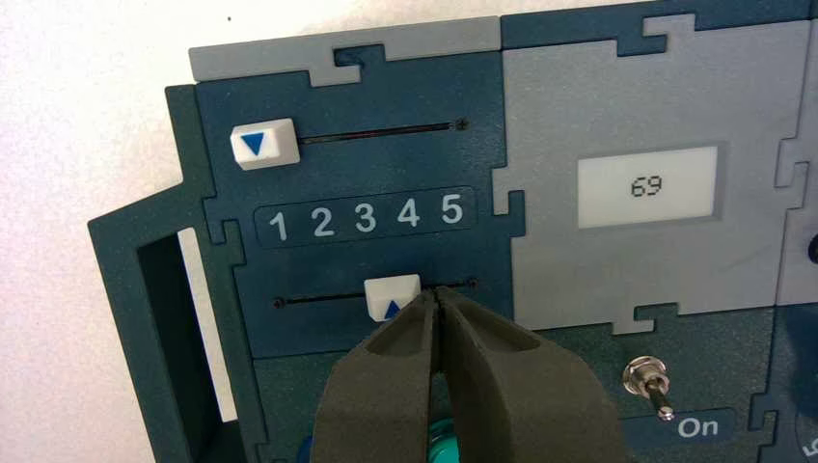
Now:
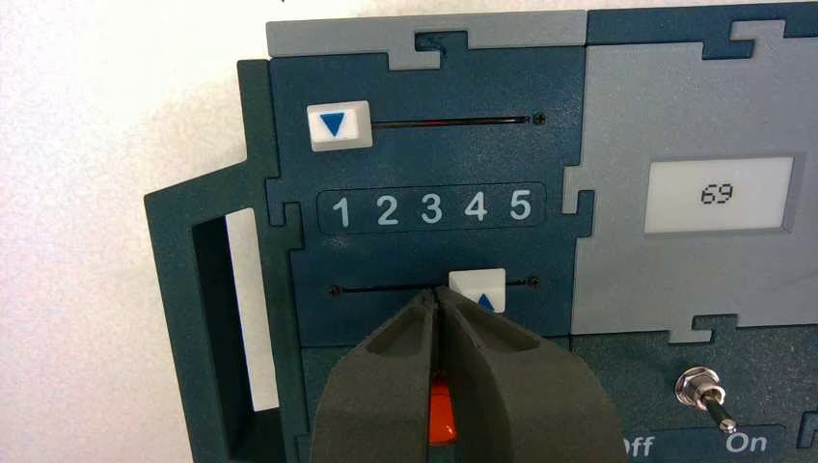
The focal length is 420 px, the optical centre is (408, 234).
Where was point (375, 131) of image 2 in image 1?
[303, 147]
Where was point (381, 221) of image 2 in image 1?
[317, 233]
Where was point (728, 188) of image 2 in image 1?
[657, 180]
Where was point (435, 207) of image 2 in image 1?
[368, 216]
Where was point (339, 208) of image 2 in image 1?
[275, 223]
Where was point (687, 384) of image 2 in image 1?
[633, 374]
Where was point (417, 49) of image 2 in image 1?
[337, 65]
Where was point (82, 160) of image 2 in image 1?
[47, 186]
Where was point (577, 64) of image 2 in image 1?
[494, 68]
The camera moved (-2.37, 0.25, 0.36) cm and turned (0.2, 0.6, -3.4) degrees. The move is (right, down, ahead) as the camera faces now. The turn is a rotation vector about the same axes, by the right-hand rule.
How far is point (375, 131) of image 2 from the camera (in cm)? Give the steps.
Match in image 1: (303, 147)
Lens distortion: small
Corrected for the turn = (303, 147) rotated by (-0.2, -0.6, 3.4) degrees = (304, 142)
Disparity in x = 304 - 375 = -71 px
Pixels from centre = 304 - 408 = -104 px
Depth = (focal length * move right - pixels from centre * move ahead) / disparity = (420 * (-2.37) - (-104) * 0.36) / (-71) = (-995.4 - (-37.44)) / (-71) = -957.96 / (-71) = 13.5 cm
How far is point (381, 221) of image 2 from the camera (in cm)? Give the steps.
Match in image 1: (317, 233)
Lens distortion: small
Corrected for the turn = (317, 233) rotated by (-0.2, -0.6, 3.4) degrees = (313, 229)
Disparity in x = 313 - 381 = -68 px
Pixels from centre = 313 - 408 = -95 px
Depth = (focal length * move right - pixels from centre * move ahead) / disparity = (420 * (-2.37) - (-95) * 0.36) / (-68) = (-995.4 - (-34.2)) / (-68) = -961.2 / (-68) = 14.1 cm
